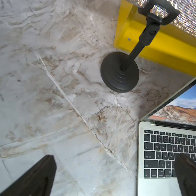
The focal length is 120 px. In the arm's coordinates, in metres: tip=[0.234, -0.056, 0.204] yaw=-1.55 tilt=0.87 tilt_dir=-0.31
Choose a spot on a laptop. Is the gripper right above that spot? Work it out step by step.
Laptop: pixel (180, 147)
Going straight down, the gripper lands at: (84, 145)
Offset right in the image ≈ 0.259 m
Offset up in the image ≈ -0.010 m
Image right, in the arm's axes = (cos(yaw), sin(yaw)) = (cos(-1.55), sin(-1.55)) = (0.021, -1.000)
Image up, in the arm's axes = (-sin(yaw), cos(yaw)) = (1.000, 0.021)
Move = offset right × image right + offset up × image up = 0.259 × (0.021, -1.000) + (-0.010) × (1.000, 0.021) = (-0.005, -0.259) m
Goal = tip + move = (0.234, -0.056) + (-0.005, -0.259) = (0.229, -0.315) m
Length of the move = √((-0.005)² + (-0.259)²) = 0.259 m
Lined up (within 0.02 m)? 0.259 ≥ 0.02, so no
